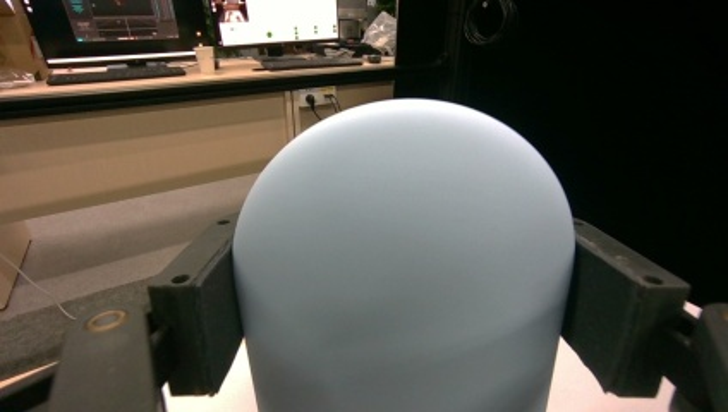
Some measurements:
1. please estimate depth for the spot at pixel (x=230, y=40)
about 1.688 m
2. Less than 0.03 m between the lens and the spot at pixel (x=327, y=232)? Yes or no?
no
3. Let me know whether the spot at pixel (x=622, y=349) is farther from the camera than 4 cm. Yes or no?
yes
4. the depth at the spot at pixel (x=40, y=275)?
about 1.538 m
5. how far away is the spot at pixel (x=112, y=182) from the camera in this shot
about 1.387 m
